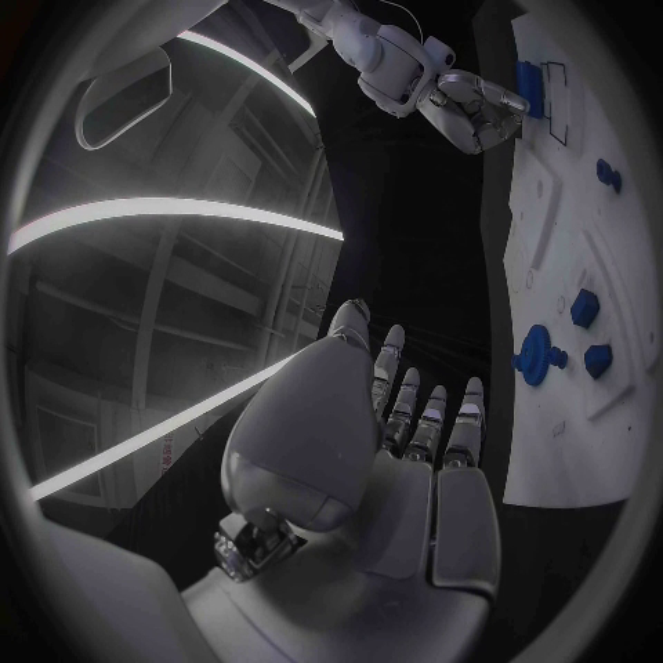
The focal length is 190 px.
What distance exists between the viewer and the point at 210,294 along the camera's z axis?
5.791 ft

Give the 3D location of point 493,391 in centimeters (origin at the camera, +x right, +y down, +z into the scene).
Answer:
(32.4, 9.6, 29.3)

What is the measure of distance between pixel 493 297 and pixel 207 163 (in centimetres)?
252.7

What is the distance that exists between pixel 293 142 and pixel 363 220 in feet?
5.828

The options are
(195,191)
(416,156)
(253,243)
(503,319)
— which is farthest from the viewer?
(253,243)

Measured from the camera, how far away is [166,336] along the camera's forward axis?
1.630m

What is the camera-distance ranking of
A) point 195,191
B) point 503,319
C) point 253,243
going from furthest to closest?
point 253,243 → point 195,191 → point 503,319

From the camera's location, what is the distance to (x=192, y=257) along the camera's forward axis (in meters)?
1.596

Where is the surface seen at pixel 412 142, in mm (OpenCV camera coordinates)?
(469, -917, 851)

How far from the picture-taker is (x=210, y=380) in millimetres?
2116

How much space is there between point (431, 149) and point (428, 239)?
1.699ft

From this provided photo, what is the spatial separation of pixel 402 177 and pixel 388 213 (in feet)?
0.941

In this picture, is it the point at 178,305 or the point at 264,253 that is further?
the point at 264,253

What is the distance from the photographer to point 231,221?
1817 mm

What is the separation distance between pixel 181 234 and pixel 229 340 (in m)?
1.150

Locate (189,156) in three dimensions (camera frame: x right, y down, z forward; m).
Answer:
(-1.523, -1.489, 1.288)

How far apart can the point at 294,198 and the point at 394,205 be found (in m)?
1.738

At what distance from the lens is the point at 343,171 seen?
50.98 inches

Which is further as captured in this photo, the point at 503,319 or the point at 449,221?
the point at 449,221

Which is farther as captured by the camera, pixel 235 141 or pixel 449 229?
pixel 235 141

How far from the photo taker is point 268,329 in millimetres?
2156

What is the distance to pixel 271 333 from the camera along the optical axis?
2217mm

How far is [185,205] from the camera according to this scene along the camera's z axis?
0.961 metres
